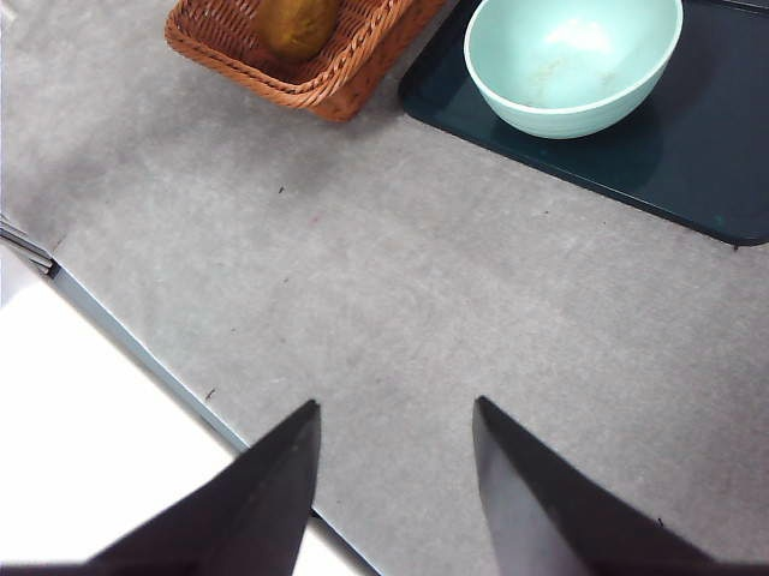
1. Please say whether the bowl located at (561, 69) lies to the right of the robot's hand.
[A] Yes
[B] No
[A]
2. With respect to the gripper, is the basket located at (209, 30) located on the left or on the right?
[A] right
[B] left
[B]
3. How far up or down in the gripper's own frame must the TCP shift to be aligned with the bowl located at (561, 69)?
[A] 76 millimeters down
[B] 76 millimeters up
[B]
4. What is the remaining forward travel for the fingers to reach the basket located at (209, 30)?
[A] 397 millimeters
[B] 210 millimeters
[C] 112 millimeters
[A]
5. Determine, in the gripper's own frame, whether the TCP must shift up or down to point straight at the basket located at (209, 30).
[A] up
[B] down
[A]
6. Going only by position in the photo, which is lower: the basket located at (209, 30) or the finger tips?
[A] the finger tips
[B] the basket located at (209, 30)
[A]
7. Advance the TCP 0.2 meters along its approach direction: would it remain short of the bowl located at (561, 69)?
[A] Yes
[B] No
[A]
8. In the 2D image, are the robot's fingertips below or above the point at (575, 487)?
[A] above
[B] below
[A]
